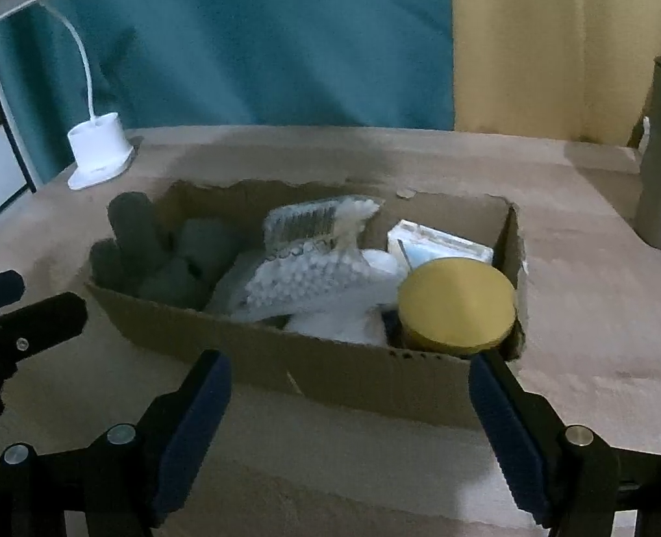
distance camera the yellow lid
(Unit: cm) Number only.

17.6

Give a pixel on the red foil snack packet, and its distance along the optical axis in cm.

Can't see any red foil snack packet

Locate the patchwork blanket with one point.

Not in frame

